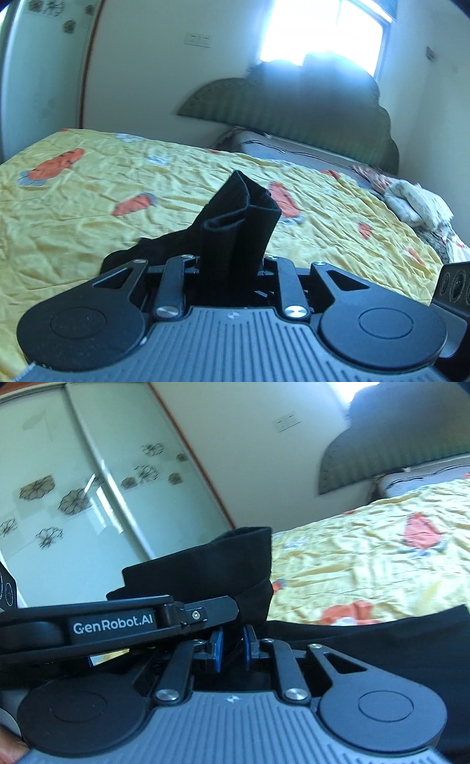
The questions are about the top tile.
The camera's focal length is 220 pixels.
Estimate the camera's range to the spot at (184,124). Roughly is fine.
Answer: 5 feet.
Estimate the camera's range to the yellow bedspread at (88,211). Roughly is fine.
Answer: 1 foot.
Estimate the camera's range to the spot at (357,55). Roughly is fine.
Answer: 4 feet.
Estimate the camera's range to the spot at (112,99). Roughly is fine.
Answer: 4 feet.
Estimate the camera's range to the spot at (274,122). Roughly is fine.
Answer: 5 feet.
